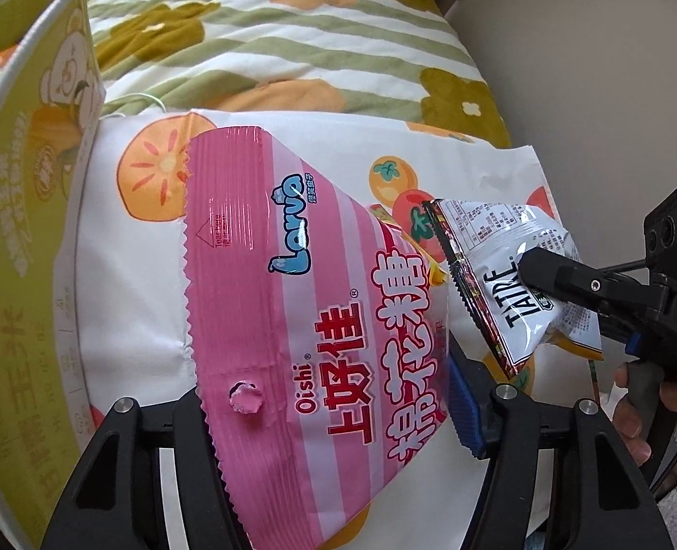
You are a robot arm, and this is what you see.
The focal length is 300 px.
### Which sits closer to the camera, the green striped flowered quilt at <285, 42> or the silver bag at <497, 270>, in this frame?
the silver bag

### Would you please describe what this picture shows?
A black gripper is around a pink striped Oishi bag while another black gripper at the right holds a small white and silver packet, with a yellow-green carton at the left and a flowered, striped fabric behind.

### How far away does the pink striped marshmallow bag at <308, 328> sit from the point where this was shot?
approx. 6.7 cm

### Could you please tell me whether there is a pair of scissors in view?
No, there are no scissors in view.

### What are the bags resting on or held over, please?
They are over a white surface printed with colourful fruit.

